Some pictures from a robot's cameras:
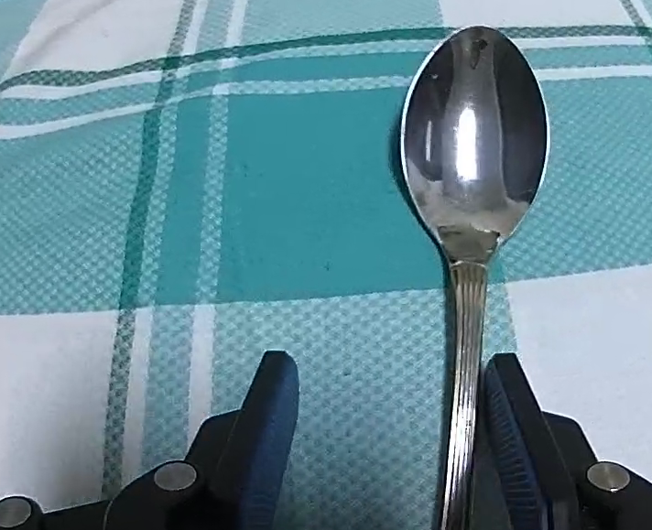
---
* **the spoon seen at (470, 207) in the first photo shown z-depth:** 13.9 cm
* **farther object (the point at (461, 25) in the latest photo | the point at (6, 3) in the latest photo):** the point at (6, 3) in the latest photo
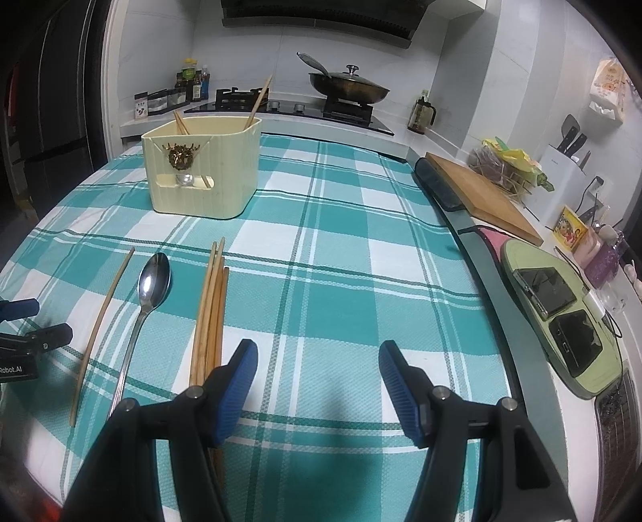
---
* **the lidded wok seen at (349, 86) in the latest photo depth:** 66.4 cm
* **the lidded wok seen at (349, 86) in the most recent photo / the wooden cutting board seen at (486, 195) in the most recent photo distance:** 60.6 cm
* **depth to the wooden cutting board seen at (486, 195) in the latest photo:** 41.0 cm
